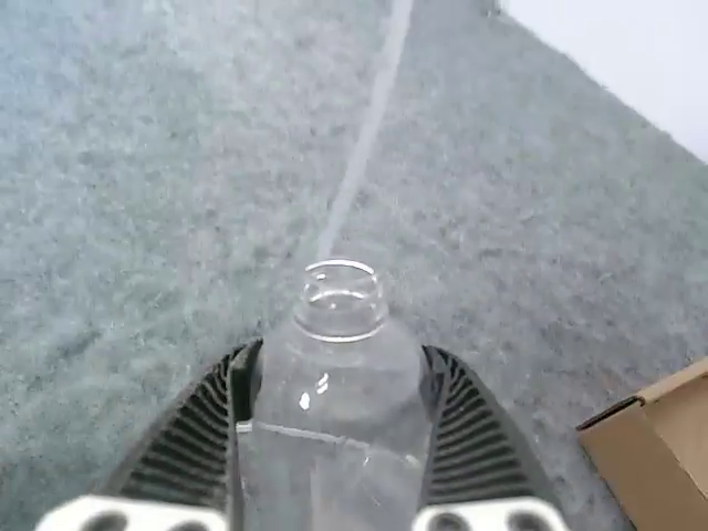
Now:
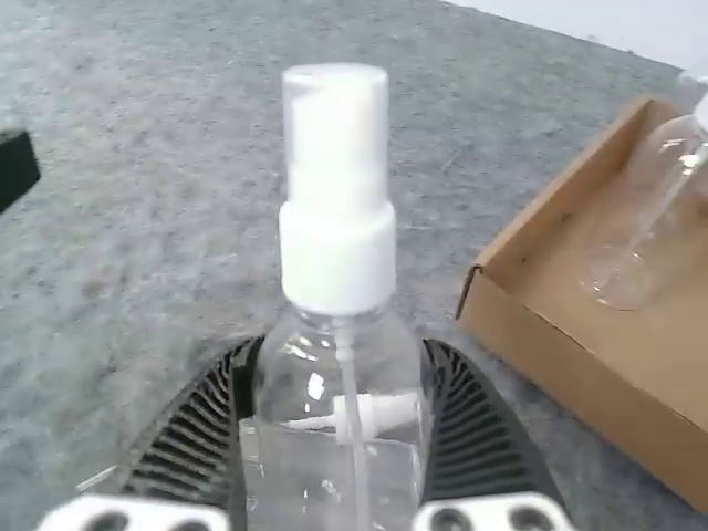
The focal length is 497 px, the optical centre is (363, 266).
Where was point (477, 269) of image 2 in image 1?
[638, 401]
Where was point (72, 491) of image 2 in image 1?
hidden
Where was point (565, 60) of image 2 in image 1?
out of view
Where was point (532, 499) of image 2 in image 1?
on the gripper
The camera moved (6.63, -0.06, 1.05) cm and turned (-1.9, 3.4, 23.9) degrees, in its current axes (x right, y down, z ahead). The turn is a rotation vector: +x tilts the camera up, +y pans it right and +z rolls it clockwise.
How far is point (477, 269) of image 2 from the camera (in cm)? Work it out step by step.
Match in image 1: (638, 401)
Lens distortion: small
Corrected for the turn = (638, 401) rotated by (1.9, -3.4, -23.9) degrees = (626, 268)
Shift in x = 626 - 477 = 149 px
Pixels from centre = 626 - 363 = 263 px
Depth = (focal length * move right - pixels from centre * move ahead) / shift = (497 * 6.63 - 263 * 1.05) / 149 = (3295.11 - 276.15) / 149 = 3018.96 / 149 = 20.3 cm
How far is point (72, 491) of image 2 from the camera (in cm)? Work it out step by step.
Match in image 1: hidden, so can't triangulate
Depth by eye ~ 20.6 cm
